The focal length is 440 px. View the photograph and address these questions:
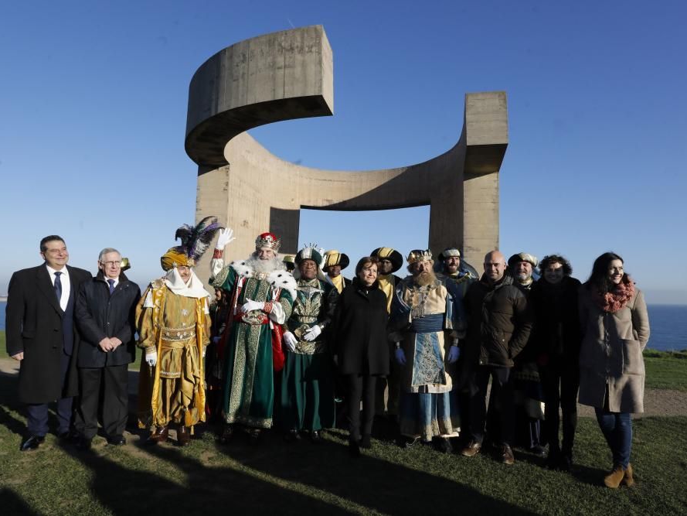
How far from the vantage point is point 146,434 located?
4.04m

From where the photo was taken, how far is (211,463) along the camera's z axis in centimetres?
337

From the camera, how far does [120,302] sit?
12.6 ft

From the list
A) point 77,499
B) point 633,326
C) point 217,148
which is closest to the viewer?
point 77,499

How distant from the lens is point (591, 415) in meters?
5.17

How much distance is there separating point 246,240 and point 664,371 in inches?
376

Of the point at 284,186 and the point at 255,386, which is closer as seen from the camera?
the point at 255,386

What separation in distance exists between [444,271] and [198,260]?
2.49 m

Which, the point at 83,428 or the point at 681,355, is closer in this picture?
the point at 83,428

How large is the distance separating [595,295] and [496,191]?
6.88 meters

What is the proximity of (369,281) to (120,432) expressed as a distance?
8.32 feet

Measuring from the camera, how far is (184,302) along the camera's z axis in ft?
12.7

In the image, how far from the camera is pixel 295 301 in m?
4.07

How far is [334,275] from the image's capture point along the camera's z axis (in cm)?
518

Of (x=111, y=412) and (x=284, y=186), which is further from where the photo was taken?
(x=284, y=186)

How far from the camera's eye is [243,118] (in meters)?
8.08

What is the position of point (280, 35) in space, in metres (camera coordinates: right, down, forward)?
(-1.06, -3.75, 7.41)

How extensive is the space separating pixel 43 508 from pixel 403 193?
38.5 ft

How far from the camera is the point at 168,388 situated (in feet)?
12.4

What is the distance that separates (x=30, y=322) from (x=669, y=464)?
535cm

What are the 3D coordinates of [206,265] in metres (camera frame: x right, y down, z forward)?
(-3.03, 0.17, 9.72)

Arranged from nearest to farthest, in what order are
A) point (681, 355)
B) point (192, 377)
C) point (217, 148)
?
point (192, 377) < point (217, 148) < point (681, 355)

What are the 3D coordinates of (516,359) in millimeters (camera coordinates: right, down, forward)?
(1432, 838, 3680)
